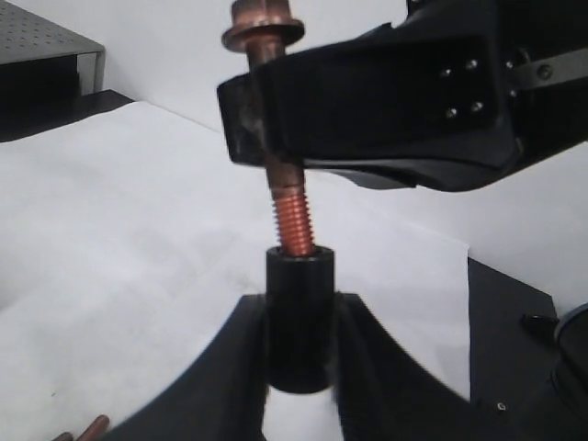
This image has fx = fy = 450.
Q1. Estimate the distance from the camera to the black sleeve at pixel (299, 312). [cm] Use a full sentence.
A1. The black sleeve at pixel (299, 312) sits 10.6 cm from the camera.

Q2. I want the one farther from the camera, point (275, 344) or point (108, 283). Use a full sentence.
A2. Of the two, point (275, 344) and point (108, 283), the farther is point (108, 283).

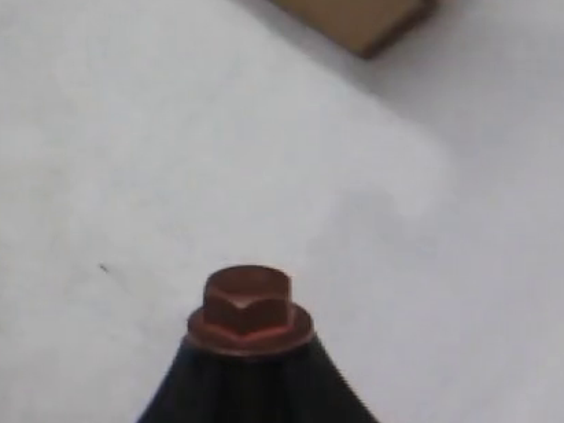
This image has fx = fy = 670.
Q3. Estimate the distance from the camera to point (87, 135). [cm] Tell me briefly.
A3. Point (87, 135) sits 17.8 cm from the camera.

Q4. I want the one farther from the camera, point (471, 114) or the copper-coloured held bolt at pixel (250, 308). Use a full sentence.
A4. Of the two, point (471, 114) and the copper-coloured held bolt at pixel (250, 308), the farther is point (471, 114).

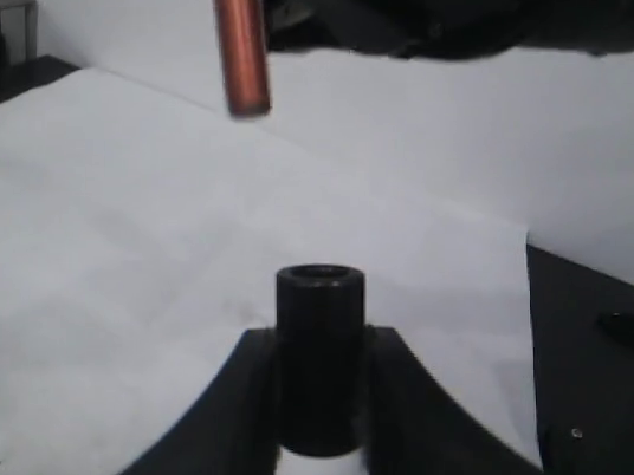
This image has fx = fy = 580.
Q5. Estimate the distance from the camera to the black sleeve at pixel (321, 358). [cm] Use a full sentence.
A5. The black sleeve at pixel (321, 358) sits 10.7 cm from the camera.

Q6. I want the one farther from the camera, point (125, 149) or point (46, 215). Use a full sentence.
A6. Of the two, point (125, 149) and point (46, 215), the farther is point (125, 149).

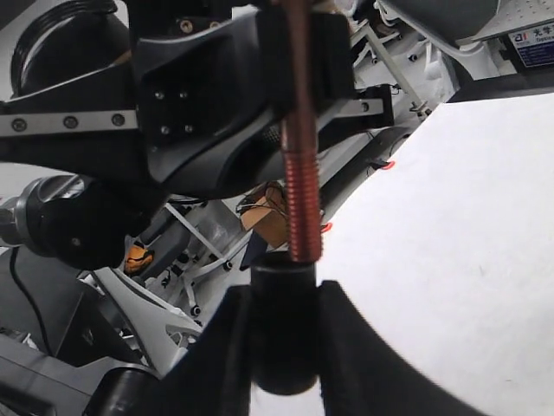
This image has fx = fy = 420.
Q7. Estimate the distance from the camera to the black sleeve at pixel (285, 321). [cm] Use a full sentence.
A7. The black sleeve at pixel (285, 321) sits 10.5 cm from the camera.

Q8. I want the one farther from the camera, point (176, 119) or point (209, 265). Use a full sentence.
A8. Of the two, point (176, 119) and point (209, 265), the farther is point (209, 265).

